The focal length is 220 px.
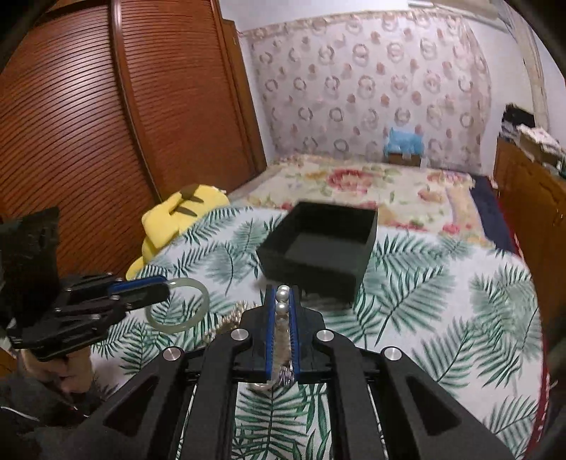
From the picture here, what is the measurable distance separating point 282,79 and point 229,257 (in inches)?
84.12

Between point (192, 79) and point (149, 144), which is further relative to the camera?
point (192, 79)

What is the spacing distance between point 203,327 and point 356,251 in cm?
23.9

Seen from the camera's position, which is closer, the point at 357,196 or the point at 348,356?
the point at 348,356

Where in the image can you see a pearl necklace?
[282, 301]

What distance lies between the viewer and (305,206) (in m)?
0.342

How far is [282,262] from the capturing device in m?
0.258

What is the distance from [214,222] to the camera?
1.545ft

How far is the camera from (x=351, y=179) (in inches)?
45.50

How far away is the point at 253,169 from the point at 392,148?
4.058 feet

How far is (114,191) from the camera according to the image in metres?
0.695

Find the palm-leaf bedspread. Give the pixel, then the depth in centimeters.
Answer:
(442, 301), 20.5 centimeters

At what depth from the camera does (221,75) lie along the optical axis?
39.64 inches

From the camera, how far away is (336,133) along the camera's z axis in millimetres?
1906

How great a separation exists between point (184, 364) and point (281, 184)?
3.865ft

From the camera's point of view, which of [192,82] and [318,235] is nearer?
[318,235]

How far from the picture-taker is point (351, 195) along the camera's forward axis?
1.006 m

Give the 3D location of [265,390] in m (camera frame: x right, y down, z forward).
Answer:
(-0.016, 0.152, 0.180)

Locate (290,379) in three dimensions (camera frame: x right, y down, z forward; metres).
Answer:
(0.009, 0.140, 0.185)
